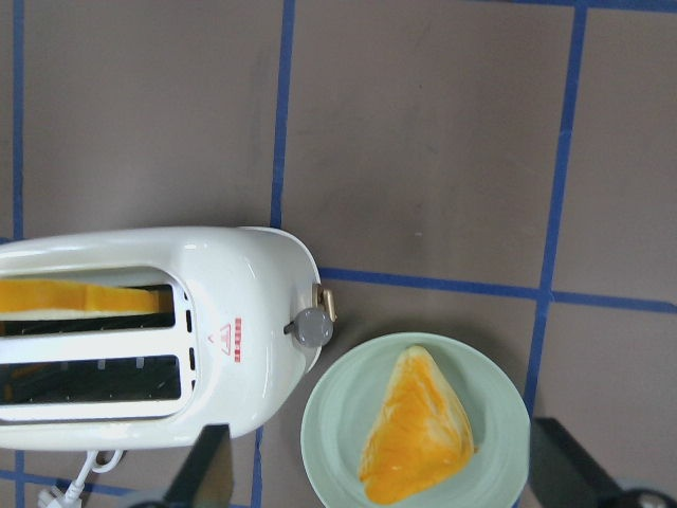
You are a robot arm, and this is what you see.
Considering only straight-line distance, is the small grey knob at [312, 328] within 0.09 metres of the gripper's fingertips? Format: JSON -> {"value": false}
Which direction, right or left, takes the gripper closer to the red triangle sticker at [234, 339]? Format: JSON -> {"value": "left"}
